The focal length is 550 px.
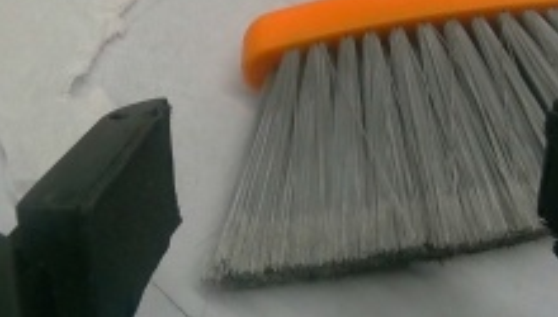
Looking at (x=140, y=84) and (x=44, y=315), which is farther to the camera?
(x=140, y=84)

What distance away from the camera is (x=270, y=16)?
16.0cm

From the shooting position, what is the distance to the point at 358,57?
156 mm

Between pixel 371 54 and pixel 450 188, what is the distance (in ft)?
0.15

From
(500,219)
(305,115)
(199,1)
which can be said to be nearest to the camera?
(500,219)

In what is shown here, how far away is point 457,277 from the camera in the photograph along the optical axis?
13.7 cm

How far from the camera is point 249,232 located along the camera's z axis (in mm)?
143

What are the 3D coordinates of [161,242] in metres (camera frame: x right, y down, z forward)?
(-0.018, 0.013, 0.090)

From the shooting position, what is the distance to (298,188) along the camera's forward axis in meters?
0.14

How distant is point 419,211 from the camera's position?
132 millimetres

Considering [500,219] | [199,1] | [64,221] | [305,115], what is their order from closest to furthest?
[64,221] → [500,219] → [305,115] → [199,1]

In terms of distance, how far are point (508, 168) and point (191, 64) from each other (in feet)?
0.32

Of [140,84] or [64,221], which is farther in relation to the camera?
[140,84]

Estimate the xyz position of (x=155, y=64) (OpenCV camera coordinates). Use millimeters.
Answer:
(-38, -29, 172)

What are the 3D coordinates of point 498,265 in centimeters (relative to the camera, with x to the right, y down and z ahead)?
(5.5, 2.6, 13.8)

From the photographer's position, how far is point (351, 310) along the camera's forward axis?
135 mm

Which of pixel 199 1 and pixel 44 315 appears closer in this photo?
pixel 44 315

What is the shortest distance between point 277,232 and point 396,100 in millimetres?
47

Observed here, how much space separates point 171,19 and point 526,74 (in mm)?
111

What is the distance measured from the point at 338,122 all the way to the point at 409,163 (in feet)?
0.07

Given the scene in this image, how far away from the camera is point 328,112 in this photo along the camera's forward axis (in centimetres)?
14.8

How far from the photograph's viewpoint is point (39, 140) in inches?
6.31
